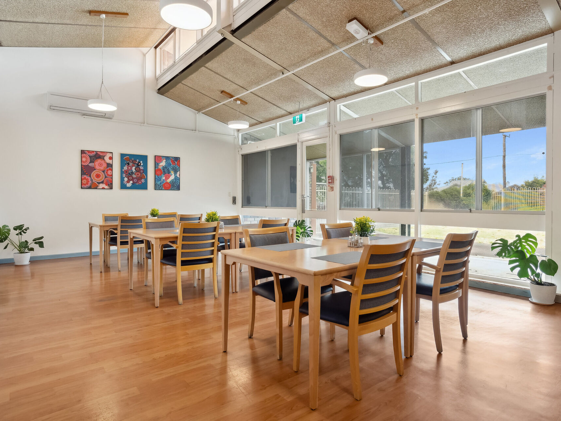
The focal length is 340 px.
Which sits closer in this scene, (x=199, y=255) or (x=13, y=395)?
(x=13, y=395)

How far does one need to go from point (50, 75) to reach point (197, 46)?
3.10m

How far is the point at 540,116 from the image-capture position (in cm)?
409

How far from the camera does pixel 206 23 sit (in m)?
3.56

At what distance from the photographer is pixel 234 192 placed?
9.57 m

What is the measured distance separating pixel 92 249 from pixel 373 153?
19.9ft

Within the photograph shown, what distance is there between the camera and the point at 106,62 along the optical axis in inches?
298

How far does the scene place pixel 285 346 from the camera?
2.74 metres

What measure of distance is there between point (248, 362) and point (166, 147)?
694 cm

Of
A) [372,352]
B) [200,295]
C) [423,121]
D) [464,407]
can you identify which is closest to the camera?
[464,407]

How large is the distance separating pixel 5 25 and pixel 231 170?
533 cm

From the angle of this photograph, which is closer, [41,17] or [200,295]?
[200,295]

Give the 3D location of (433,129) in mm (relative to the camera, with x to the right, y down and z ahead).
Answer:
(2304, -1224, 5134)

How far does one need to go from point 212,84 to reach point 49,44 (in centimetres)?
311

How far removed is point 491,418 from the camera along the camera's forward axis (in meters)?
1.81

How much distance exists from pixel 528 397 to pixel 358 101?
5.32 m

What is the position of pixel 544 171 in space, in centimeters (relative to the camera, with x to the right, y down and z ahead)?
(315, -47, 405)

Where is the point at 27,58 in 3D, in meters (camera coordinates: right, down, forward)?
(-4.86, -2.92, 6.68)

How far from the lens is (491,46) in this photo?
14.3 ft

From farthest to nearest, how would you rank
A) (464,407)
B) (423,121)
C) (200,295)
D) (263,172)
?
(263,172) → (423,121) → (200,295) → (464,407)

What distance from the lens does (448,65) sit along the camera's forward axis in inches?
194

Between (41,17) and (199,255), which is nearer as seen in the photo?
(199,255)

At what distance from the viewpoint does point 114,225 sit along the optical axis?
5.56m
